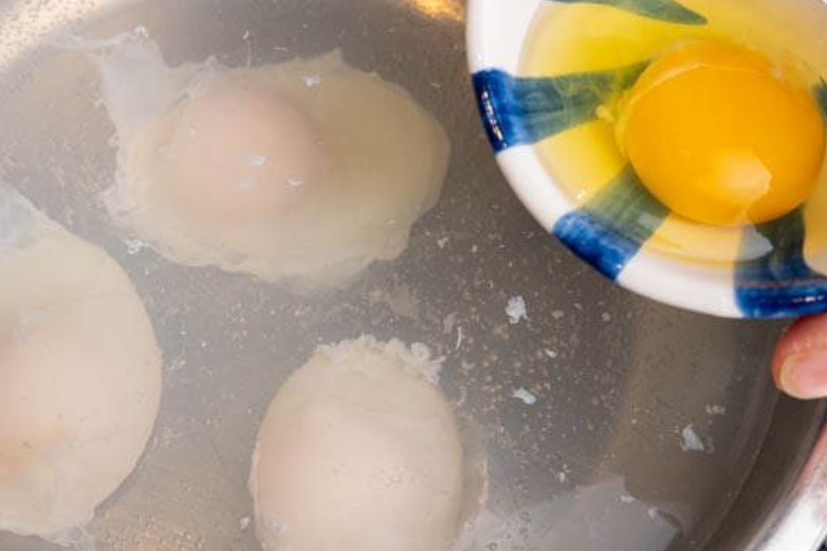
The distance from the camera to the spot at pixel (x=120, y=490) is 0.308 m.
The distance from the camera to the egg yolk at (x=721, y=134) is 0.263 m.
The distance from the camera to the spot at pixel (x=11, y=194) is 0.332 m.
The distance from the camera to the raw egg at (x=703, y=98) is 0.267 m.
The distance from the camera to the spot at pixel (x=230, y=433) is 0.310 m.
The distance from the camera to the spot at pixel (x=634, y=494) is 0.308 m.
